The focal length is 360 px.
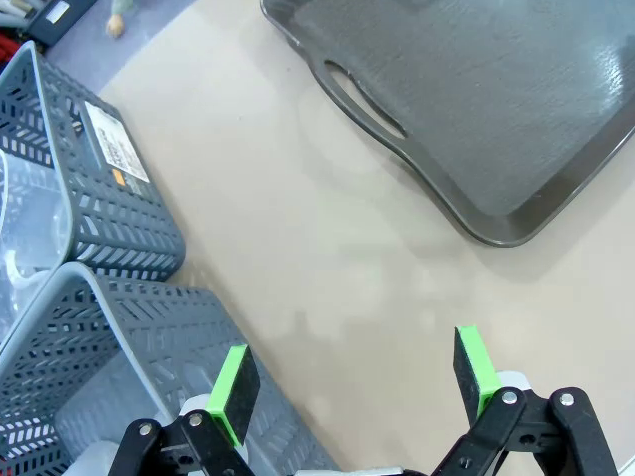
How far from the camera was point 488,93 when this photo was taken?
233 millimetres

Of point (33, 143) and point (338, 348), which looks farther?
point (33, 143)

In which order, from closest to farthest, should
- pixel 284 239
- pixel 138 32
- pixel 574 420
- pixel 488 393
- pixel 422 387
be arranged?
pixel 574 420 → pixel 488 393 → pixel 422 387 → pixel 284 239 → pixel 138 32

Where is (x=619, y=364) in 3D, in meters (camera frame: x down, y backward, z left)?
(0.093, -0.190, -0.225)

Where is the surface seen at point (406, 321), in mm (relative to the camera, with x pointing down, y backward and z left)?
(56, -234, -60)

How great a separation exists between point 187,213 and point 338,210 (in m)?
0.124

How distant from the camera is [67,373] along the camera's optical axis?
9.62 inches

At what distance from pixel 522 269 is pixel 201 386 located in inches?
8.33

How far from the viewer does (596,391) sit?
19.3 cm

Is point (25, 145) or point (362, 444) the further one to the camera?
point (25, 145)

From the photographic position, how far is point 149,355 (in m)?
0.148

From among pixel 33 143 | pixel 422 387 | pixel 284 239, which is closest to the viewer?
pixel 422 387

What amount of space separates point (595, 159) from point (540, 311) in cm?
11.3

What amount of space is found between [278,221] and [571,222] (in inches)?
8.42

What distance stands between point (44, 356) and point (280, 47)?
30.8cm

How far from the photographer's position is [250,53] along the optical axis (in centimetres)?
28.8

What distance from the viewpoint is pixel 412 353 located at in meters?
0.231

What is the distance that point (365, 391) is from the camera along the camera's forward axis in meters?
0.235

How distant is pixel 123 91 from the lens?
32.2 centimetres

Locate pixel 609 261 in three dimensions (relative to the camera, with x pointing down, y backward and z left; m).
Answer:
(0.016, -0.202, -0.211)

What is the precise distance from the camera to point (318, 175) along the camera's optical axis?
260 millimetres

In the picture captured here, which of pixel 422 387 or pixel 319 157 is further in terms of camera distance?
pixel 319 157

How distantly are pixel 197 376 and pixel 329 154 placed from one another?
0.571 ft
